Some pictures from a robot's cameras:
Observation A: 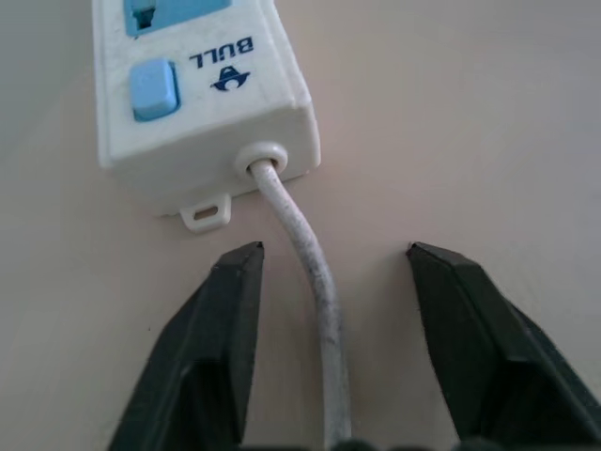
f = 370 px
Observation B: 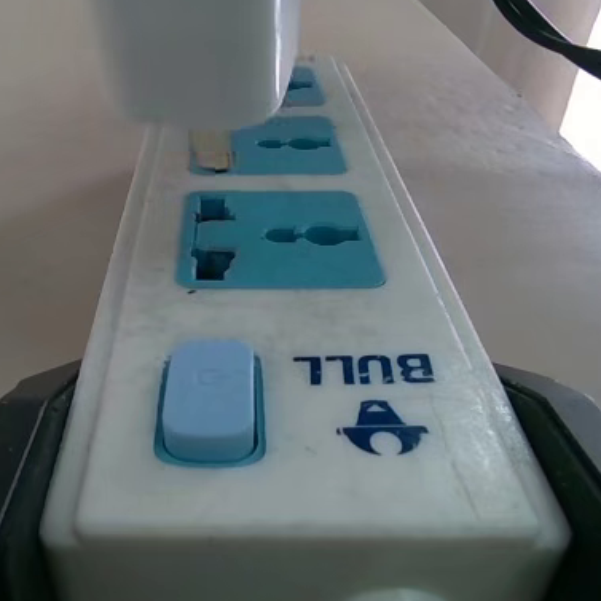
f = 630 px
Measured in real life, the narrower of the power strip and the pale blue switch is the pale blue switch.
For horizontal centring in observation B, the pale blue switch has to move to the right.
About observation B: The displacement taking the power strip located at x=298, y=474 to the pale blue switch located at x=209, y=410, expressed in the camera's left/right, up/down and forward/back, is 0.4 in left, 0.3 in up and 0.1 in forward.
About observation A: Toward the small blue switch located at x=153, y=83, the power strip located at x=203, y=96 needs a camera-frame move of 0.5 in left, 0.1 in up and 0.0 in forward.
